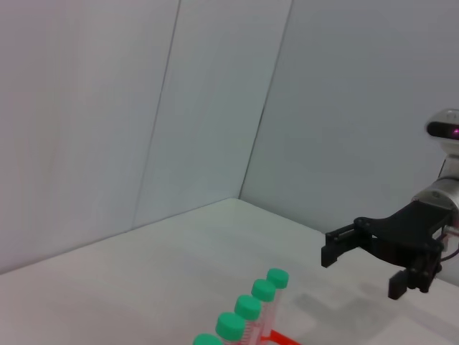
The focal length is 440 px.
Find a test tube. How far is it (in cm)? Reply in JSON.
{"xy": [230, 327], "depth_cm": 31.8}
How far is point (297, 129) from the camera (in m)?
0.974
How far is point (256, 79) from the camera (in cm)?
91.7
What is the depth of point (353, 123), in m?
0.918
